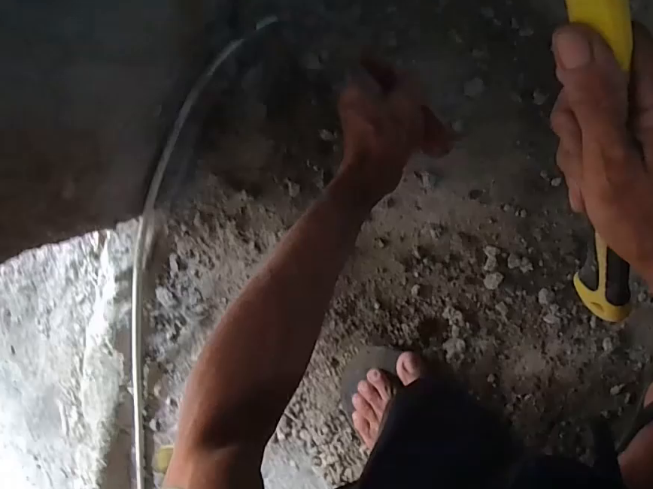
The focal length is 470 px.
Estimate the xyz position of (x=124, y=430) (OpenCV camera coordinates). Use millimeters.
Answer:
(-319, 268, 622)

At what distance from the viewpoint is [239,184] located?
0.543 m

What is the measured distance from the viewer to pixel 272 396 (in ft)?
0.992

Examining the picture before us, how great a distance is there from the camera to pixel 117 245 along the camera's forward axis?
0.559 metres

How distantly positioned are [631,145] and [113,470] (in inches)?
30.47

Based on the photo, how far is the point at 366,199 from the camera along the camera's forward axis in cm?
36.8

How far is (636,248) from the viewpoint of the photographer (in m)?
0.168

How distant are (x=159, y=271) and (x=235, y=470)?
37.3 centimetres

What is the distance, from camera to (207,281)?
574 millimetres

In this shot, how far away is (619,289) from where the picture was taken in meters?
0.254

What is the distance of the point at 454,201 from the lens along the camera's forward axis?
1.680 ft

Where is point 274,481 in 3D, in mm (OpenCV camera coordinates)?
(-82, 332, 597)

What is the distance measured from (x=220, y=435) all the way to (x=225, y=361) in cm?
4.9

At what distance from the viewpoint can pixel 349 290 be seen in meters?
0.545

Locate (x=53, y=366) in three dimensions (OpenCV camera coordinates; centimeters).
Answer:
(-45.9, 17.6, 65.4)
